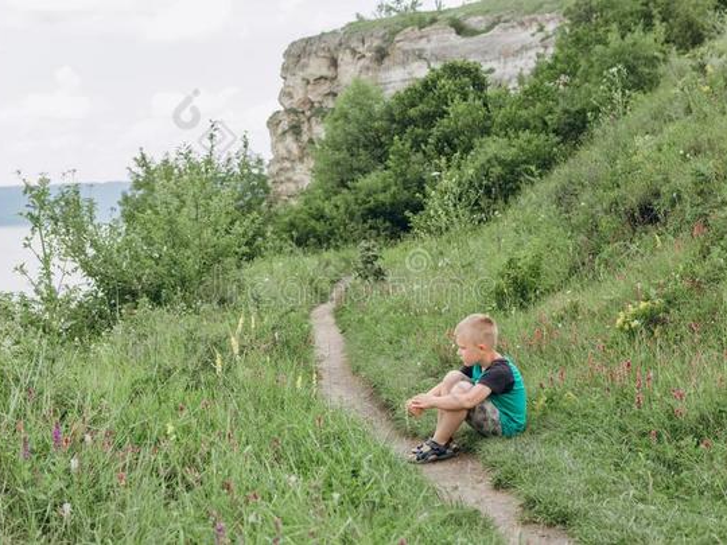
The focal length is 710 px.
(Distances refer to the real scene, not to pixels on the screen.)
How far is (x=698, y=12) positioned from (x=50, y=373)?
18.0 m

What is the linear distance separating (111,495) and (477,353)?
3.31 m

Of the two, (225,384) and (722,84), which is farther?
(722,84)

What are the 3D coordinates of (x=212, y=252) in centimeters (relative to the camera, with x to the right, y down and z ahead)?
(-263, -35, 1229)

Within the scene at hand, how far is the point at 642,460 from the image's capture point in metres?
5.10

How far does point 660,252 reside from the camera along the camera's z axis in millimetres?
8815

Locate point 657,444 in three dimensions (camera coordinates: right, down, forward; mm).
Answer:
(2190, 1283, 5319)

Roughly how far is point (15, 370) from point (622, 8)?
18.6 m

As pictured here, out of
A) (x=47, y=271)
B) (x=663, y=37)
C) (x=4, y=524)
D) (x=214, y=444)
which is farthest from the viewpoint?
(x=663, y=37)

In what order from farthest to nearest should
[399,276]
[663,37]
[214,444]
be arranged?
1. [663,37]
2. [399,276]
3. [214,444]

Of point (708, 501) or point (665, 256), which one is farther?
point (665, 256)

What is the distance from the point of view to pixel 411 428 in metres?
6.88

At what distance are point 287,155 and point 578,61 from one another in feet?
107

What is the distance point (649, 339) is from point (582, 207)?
5.11m

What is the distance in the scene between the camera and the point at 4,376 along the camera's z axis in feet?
17.7

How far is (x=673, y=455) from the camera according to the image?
513 centimetres

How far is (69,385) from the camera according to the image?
5392 millimetres

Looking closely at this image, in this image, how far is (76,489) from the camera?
4096 mm

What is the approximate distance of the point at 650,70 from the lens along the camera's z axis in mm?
16061

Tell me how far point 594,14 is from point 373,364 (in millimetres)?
15980

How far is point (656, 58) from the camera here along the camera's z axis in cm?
1629

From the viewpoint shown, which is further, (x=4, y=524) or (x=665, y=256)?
(x=665, y=256)

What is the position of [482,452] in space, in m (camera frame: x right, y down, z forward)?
(0.99, 1.49, 5.89)
